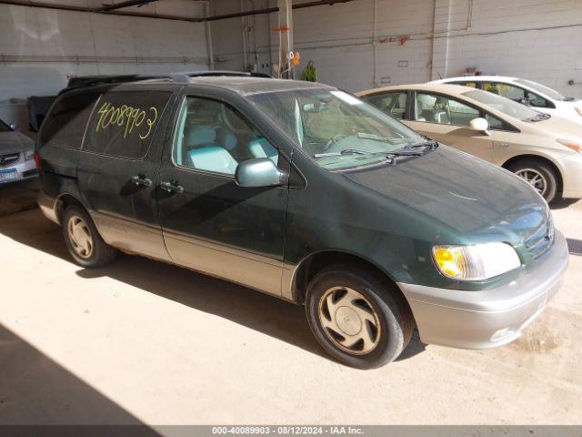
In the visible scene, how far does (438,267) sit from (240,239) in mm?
1270

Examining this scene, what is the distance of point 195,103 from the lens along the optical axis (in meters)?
3.38

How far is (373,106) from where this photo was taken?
397cm

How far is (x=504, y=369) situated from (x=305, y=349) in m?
1.22

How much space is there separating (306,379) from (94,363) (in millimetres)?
1391

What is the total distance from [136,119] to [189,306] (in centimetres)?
152

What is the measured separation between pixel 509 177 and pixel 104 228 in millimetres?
3216

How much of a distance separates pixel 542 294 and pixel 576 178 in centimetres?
377

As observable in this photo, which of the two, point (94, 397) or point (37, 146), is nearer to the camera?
point (94, 397)

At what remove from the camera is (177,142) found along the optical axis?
11.1 feet

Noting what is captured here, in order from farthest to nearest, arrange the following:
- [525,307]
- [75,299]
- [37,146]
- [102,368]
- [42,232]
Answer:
[42,232]
[37,146]
[75,299]
[102,368]
[525,307]

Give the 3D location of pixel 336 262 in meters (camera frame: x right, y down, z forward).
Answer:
(0.27, 0.26, 2.78)

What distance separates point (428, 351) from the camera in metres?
3.02

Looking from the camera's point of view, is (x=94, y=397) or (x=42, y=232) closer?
(x=94, y=397)

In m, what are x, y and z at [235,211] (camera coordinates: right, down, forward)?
(-0.35, -0.04, 3.02)

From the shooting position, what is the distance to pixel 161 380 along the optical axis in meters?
2.86

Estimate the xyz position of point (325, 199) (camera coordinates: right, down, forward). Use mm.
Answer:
(196, -107, 2697)

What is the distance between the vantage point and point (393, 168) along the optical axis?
296cm

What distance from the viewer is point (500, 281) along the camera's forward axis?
7.89 feet

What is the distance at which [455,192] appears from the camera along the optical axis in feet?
9.06

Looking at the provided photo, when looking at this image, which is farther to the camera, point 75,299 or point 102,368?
point 75,299

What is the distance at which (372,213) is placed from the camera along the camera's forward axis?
2.56m

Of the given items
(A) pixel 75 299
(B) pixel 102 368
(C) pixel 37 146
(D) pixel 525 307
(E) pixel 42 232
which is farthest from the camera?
(E) pixel 42 232
